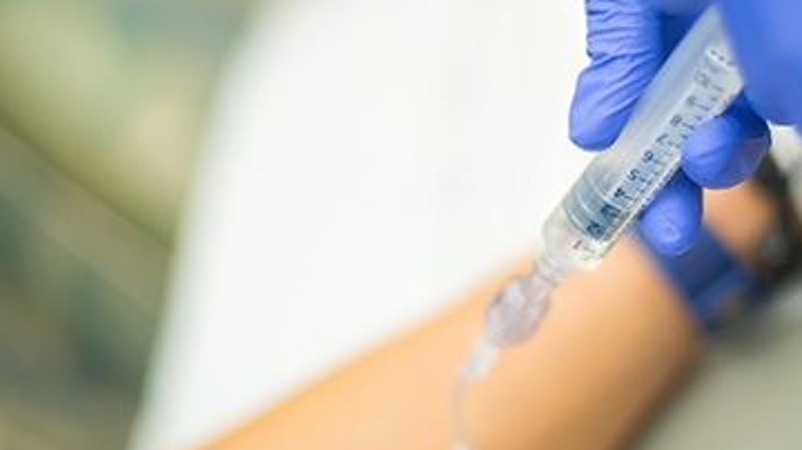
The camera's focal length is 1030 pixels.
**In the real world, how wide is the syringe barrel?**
1.5 cm

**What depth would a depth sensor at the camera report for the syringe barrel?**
22.8 cm

